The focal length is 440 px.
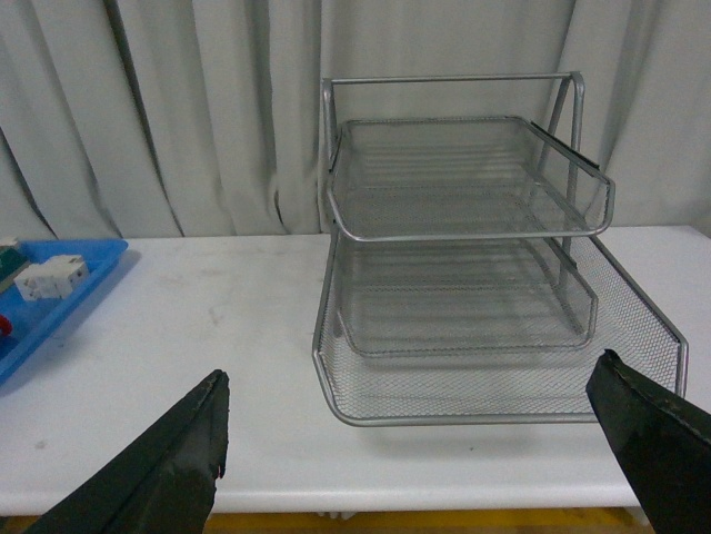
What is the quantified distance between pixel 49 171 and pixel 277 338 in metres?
0.474

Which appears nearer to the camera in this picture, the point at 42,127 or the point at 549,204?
the point at 549,204

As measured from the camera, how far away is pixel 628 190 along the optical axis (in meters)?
0.697

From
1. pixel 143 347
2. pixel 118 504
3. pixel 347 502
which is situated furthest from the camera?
pixel 143 347

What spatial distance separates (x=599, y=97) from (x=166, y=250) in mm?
695

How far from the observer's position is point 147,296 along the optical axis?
61.6 cm

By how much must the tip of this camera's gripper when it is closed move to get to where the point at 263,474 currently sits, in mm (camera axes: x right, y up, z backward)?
(-87, -150, -277)

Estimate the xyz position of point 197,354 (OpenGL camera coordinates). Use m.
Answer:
(-0.184, -0.095, -0.512)

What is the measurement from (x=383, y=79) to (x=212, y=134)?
0.866ft

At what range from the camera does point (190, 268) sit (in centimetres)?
67.4

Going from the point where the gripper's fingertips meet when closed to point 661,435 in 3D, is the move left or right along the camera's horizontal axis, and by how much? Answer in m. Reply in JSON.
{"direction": "right", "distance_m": 0.047}

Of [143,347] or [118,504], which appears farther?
[143,347]

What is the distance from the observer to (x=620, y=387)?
0.089m

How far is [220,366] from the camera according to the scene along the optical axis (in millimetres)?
495

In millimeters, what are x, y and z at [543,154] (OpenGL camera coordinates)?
(245, 154, -574)

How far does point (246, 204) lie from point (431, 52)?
352 mm

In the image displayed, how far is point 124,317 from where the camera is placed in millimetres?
576

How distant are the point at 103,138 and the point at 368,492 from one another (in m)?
0.605

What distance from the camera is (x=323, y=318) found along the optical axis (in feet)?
1.101

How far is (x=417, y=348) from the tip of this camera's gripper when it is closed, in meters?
0.413

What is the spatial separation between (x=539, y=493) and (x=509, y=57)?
0.542 metres

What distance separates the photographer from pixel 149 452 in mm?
72

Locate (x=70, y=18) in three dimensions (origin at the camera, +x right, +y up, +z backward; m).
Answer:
(-0.364, 0.324, -0.559)

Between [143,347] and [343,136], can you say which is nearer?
[143,347]

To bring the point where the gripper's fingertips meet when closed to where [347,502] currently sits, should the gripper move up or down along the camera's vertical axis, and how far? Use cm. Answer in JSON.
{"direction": "down", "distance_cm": 16.3}

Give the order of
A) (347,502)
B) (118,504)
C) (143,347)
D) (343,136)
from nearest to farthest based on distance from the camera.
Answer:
(118,504) < (347,502) < (143,347) < (343,136)

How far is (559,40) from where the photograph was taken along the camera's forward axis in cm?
59.7
